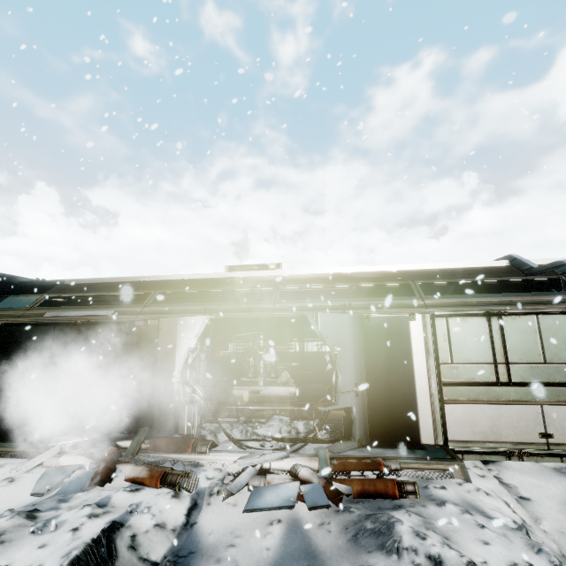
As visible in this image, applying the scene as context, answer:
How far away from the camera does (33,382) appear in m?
7.06

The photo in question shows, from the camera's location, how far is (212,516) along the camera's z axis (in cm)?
426

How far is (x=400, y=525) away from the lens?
10.6 ft

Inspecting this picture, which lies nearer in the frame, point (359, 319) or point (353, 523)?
point (353, 523)

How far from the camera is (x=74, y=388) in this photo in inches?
271

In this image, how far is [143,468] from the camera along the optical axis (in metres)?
4.96

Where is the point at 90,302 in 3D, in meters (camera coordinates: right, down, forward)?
(-8.96, 0.93, 13.18)

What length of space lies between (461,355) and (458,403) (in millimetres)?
960

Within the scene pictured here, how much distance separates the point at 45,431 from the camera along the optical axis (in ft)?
22.3

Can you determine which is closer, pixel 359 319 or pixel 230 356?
pixel 359 319

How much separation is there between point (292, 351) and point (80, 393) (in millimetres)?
9567

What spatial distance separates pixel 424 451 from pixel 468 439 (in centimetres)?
95

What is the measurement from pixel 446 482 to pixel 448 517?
1.41 meters

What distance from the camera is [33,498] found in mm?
4641

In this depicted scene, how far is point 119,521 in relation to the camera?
3.76m

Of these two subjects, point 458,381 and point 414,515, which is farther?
point 458,381

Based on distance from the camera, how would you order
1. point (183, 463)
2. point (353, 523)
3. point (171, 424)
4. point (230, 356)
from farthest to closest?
1. point (230, 356)
2. point (171, 424)
3. point (183, 463)
4. point (353, 523)

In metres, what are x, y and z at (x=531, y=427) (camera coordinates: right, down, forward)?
(4.88, 2.83, 5.54)

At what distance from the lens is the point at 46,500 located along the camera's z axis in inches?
173

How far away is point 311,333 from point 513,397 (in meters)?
9.52

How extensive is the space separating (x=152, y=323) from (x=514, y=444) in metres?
8.27

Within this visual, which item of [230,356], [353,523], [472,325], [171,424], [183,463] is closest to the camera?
[353,523]

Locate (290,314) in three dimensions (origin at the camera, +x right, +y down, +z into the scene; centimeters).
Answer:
(18, 76, 685)
